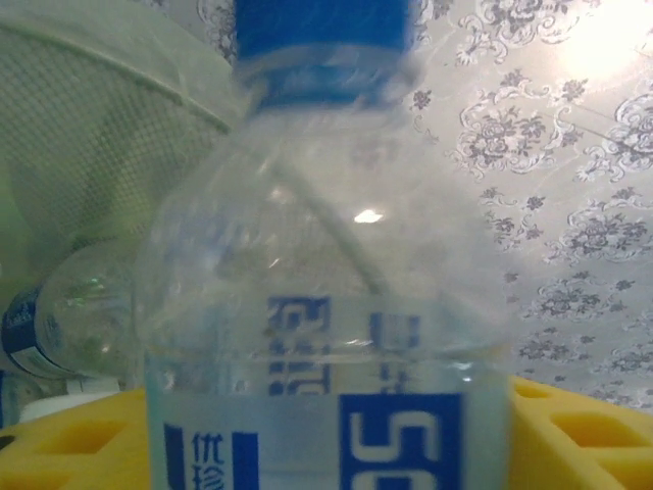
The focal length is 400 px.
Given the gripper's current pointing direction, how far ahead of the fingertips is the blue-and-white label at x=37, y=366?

Approx. 76 mm.

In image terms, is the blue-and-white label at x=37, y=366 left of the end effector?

Yep.

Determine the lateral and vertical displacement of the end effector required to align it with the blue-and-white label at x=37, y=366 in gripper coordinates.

Left: 143 mm, down: 63 mm.

